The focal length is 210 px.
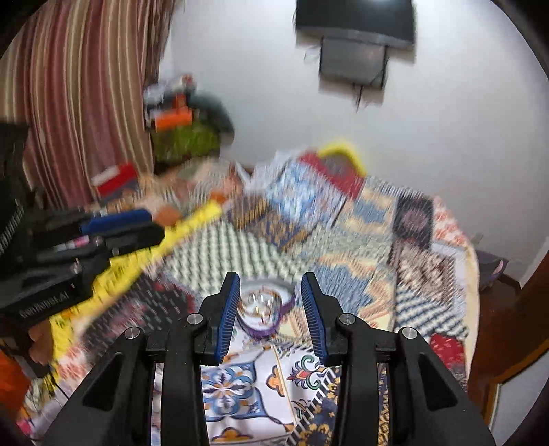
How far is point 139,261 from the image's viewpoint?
50.6 centimetres

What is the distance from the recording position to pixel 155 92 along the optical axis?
1383mm

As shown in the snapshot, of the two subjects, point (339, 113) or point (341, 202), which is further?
point (339, 113)

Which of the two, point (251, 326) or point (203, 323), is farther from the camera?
point (251, 326)

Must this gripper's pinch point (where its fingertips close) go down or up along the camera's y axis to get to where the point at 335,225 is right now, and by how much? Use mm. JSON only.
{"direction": "up", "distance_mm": 39}

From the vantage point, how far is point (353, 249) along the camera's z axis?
0.433m

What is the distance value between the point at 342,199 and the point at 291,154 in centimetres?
24.2

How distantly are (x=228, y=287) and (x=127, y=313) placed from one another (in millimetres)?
335

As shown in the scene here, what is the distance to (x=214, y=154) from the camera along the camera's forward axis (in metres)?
1.767

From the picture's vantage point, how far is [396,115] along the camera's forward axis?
3.229 feet

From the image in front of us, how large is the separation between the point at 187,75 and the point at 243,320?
1.937m

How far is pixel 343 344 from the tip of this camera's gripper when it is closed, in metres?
0.068

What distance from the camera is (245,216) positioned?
524 mm

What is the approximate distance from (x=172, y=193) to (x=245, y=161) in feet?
3.147

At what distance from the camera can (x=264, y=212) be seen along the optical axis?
54.8 cm

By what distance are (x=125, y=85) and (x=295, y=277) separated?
1.918 metres

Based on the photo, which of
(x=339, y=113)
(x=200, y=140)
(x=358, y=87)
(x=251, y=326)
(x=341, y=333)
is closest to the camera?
(x=341, y=333)

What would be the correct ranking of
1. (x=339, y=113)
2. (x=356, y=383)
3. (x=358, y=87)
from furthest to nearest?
(x=339, y=113) > (x=358, y=87) > (x=356, y=383)

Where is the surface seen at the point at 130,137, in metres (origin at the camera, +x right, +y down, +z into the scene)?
(-1.148, -0.751, 1.397)

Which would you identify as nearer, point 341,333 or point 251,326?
point 341,333

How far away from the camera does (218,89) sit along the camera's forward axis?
1477 mm

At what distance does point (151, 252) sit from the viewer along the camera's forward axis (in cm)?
49.6

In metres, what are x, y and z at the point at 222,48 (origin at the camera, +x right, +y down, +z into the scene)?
(-0.358, -1.437, 1.229)

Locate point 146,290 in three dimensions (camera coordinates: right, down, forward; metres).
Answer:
(-0.235, 0.124, 0.352)

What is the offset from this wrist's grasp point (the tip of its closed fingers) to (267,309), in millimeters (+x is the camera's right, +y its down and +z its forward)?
(0, 89, 175)

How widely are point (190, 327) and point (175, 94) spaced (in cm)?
163.3

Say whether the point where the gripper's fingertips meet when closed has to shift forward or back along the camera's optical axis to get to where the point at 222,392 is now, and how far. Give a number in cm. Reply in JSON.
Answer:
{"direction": "forward", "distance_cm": 6.0}
